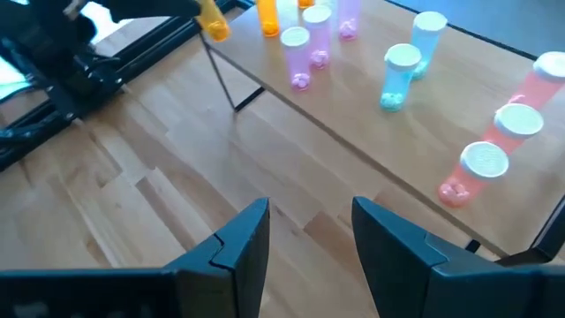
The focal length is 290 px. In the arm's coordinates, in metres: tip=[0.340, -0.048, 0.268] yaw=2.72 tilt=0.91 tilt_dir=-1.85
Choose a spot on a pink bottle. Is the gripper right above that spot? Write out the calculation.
Pink bottle: at (481, 167)
Where the gripper would land: (337, 291)
Offset right in the picture ≈ 0.101 m
Offset up in the picture ≈ 0.049 m
Picture right, in the arm's axes = (cos(yaw), sin(yaw)) = (cos(2.72), sin(2.72)) = (-0.912, 0.409)
Picture up, in the arm's axes = (-sin(yaw), cos(yaw)) = (-0.409, -0.912)
Move = offset right * picture right + offset up * picture up = 0.101 * (-0.912, 0.409) + 0.049 * (-0.409, -0.912) = (-0.112, -0.003) m
New position = tip + move = (0.340, -0.048) + (-0.112, -0.003) = (0.228, -0.051) m
Distance to move = sqrt((-0.112)^2 + (-0.003)^2) = 0.112 m
Lined up (within 0.02 m)? 0.112 >= 0.02, so no
